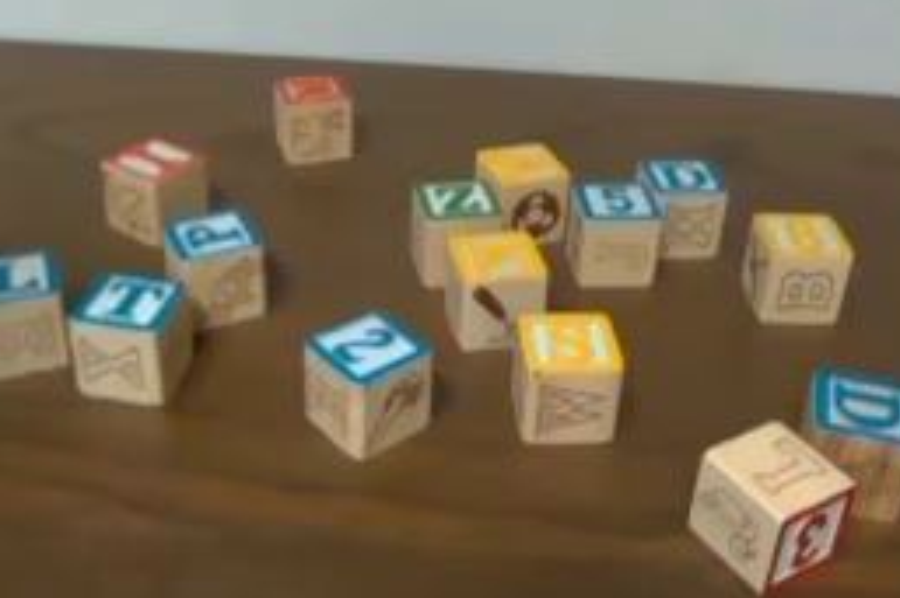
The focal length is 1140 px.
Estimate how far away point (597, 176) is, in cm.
51.8
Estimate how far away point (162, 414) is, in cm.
36.8
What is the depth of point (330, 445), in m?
0.357
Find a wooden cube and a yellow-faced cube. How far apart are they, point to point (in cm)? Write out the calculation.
Wooden cube: pixel (768, 519), depth ≈ 30.1 cm
Yellow-faced cube: pixel (800, 243), depth ≈ 40.8 cm
Offset in the image plane ≈ 8.6 cm
Depth offset = 40.8 - 30.1 = 10.7 cm
Straight-line distance = √(offset in the image plane² + depth offset²) = √(8.6² + 10.7²) = 13.7 cm
